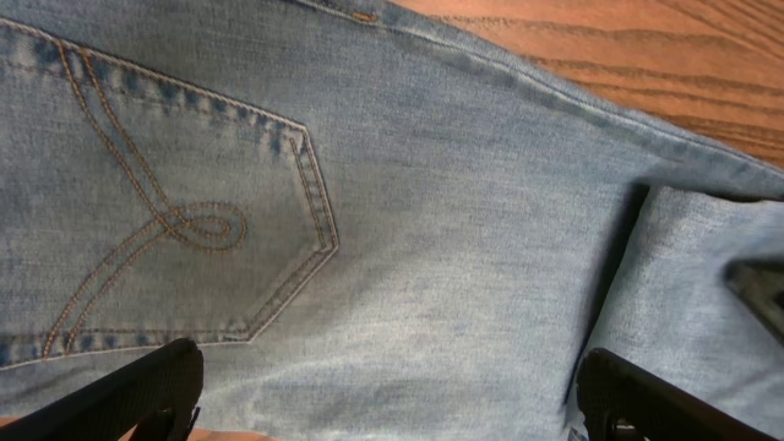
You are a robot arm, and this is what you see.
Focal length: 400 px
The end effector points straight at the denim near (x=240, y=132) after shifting 6.8cm to the left and 3.0cm up.
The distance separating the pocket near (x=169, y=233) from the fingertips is 14.2cm.
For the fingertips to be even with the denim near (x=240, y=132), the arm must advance 10.6cm.
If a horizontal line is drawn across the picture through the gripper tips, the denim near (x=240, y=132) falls above it.
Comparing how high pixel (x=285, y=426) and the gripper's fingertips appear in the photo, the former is lower.
